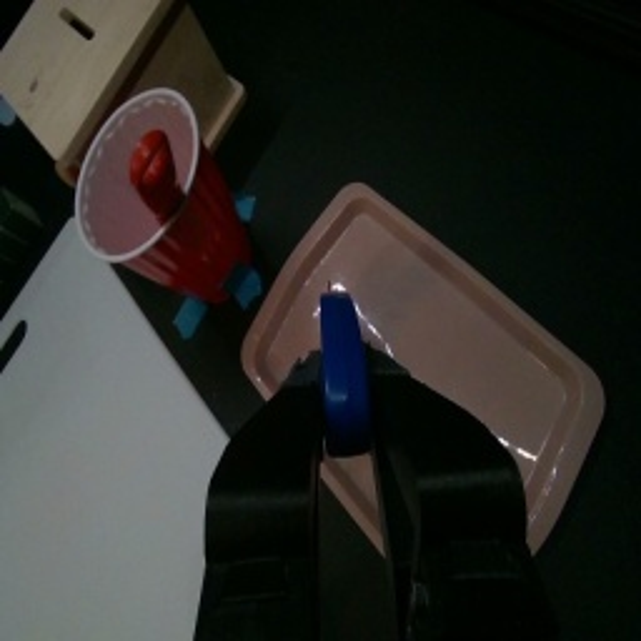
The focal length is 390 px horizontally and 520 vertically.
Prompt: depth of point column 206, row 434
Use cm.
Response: Somewhere near 30.9 cm.

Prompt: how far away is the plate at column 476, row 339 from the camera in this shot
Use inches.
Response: Depth: 10.2 in.

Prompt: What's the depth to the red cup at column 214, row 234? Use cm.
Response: Somewhere near 28.1 cm.

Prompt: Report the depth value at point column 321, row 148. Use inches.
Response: 13.7 in from the camera.

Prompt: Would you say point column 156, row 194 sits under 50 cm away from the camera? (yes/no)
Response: yes

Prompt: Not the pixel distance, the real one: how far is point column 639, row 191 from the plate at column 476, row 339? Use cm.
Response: About 12.3 cm.

